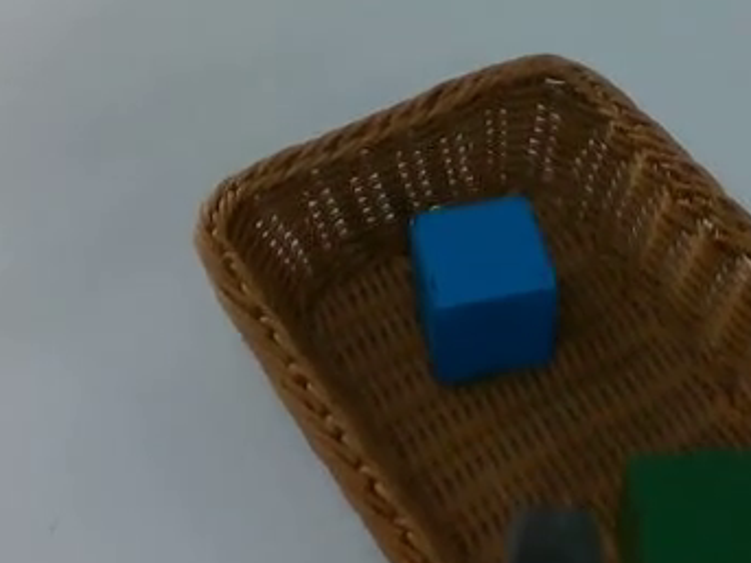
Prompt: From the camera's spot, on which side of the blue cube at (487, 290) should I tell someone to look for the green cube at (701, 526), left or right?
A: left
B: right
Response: B

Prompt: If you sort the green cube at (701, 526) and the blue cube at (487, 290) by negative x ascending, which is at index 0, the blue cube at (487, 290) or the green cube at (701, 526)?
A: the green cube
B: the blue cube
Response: A

